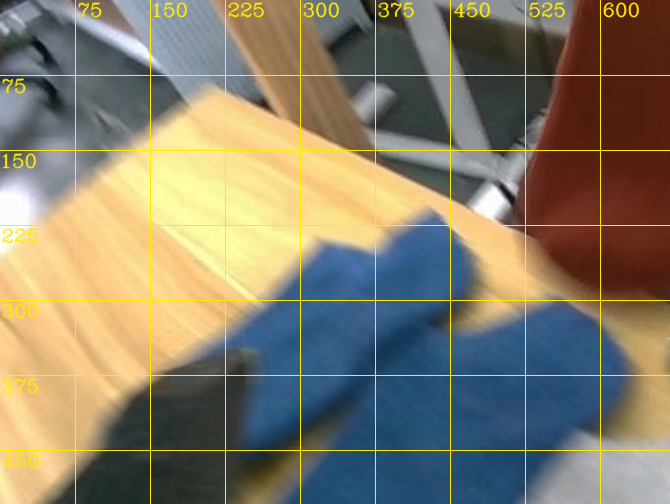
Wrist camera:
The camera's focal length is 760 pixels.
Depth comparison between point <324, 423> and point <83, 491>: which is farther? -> Point <324, 423>.
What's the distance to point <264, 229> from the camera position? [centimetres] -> Point <264, 229> sits about 41.2 centimetres away.
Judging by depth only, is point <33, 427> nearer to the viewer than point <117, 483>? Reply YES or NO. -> NO
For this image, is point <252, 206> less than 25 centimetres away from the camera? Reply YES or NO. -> NO
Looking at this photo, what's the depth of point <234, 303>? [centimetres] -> Maybe 38.0 centimetres.
